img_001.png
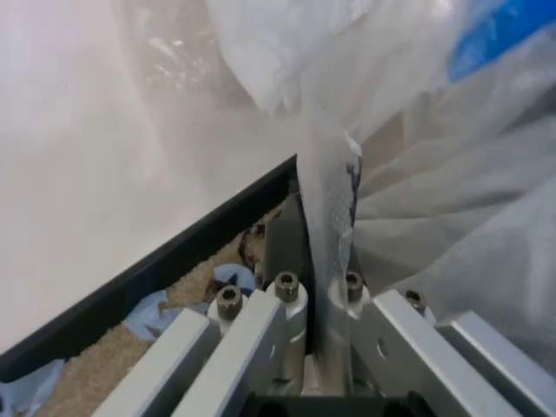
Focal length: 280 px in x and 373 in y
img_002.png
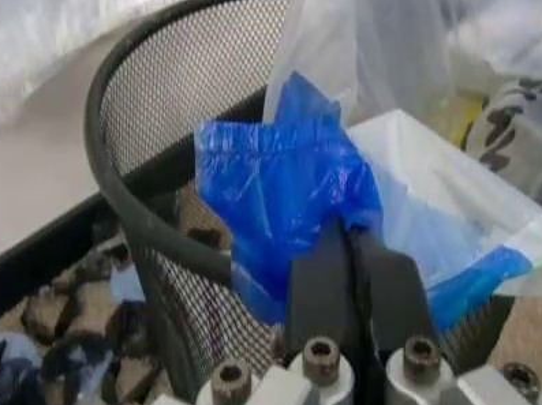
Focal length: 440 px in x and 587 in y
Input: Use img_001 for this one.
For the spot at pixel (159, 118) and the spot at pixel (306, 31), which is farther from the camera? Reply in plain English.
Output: Looking at the spot at pixel (159, 118) and the spot at pixel (306, 31), the one further back is the spot at pixel (159, 118).
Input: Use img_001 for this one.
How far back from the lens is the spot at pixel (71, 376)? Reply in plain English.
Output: By my estimate, the spot at pixel (71, 376) is 11.8 inches from the camera.
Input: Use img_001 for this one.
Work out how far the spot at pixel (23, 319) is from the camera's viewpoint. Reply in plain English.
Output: The distance between the camera and the spot at pixel (23, 319) comes out to 10.4 inches.
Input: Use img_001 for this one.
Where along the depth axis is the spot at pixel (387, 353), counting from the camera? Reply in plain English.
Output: The camera depth at the spot at pixel (387, 353) is 3.0 inches.
